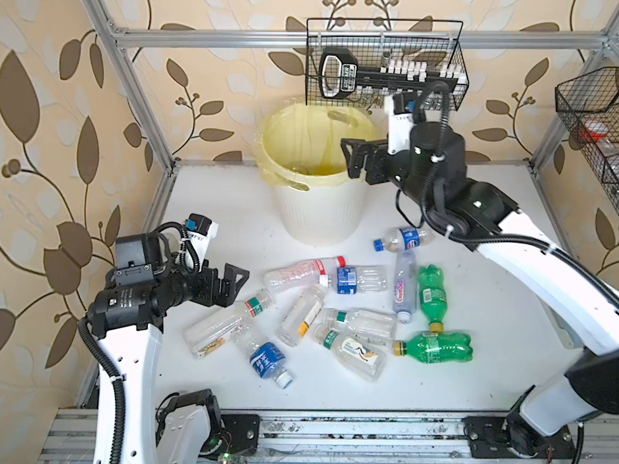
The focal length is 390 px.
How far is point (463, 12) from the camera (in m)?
0.90
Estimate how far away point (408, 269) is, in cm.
97.7
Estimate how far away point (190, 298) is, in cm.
62.7
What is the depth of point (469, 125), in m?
1.13
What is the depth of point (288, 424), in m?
0.77
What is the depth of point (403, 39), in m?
0.91
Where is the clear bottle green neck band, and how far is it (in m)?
(374, 328), 0.877 m
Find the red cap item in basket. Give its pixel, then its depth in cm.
(595, 130), 81.7 cm
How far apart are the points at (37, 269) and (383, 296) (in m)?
0.71
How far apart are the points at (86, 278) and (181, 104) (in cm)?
51.8
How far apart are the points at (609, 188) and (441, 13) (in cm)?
52.1
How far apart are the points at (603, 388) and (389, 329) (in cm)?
44.8
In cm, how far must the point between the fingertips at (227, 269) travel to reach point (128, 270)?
22.2
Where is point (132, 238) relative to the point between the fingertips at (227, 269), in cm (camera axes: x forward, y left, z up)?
-19.9, 8.1, 7.8
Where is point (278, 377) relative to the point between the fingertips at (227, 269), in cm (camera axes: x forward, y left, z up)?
5.0, -9.0, -22.9
